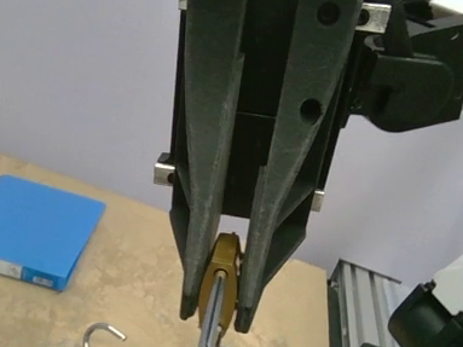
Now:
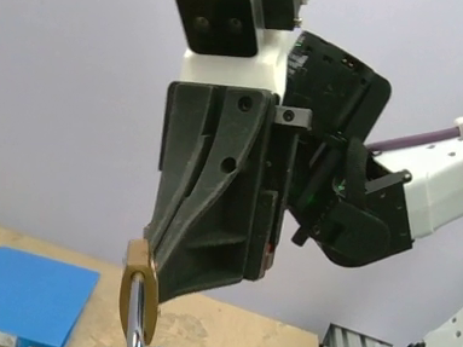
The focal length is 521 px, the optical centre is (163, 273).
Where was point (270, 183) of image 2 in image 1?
moved
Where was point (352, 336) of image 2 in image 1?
[360, 272]
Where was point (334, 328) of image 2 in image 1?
[343, 263]
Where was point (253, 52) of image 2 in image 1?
moved
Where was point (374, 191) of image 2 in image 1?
moved
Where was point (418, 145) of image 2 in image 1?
moved
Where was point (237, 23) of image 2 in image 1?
moved
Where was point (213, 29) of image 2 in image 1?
moved
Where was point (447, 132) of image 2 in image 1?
moved
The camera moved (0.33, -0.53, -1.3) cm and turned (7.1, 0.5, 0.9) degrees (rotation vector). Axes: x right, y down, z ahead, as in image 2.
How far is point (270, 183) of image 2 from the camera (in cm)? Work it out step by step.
Same point in image 1: it moved, so can't triangulate
Depth by eye ≈ 28.2 cm
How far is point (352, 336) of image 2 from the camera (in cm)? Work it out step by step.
Same point in image 1: (360, 272)
Lens distortion: small
With the camera's turn undone = (360, 272) rotated by (-7.1, -0.5, -0.9) degrees = (357, 334)
Parallax in x = 357 - 352 = 5 px, too small to triangulate
Depth by eye ≈ 81.3 cm
